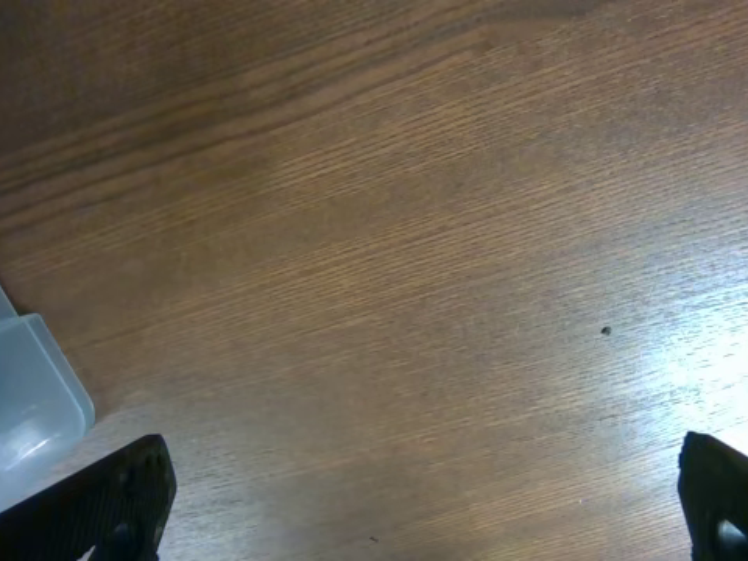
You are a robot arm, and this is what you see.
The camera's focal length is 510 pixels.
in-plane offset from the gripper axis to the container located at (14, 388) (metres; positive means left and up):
+0.223, -0.100
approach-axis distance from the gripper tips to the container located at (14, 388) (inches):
6.1
